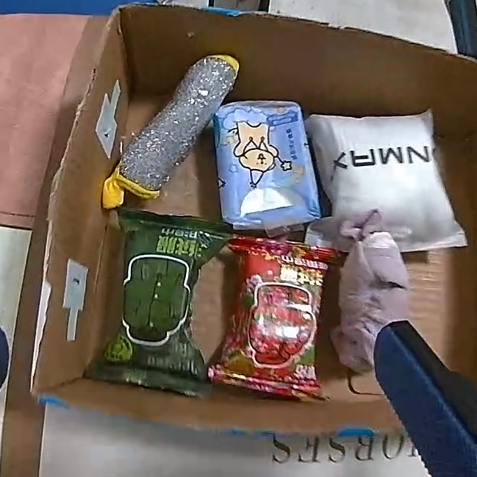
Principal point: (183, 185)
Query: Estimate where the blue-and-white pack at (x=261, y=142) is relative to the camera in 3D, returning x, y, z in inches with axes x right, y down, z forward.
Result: (2.2, -1.5, 13.6)
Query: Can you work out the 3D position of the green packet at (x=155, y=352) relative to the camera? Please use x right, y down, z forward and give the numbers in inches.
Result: (-0.9, 4.2, 11.3)
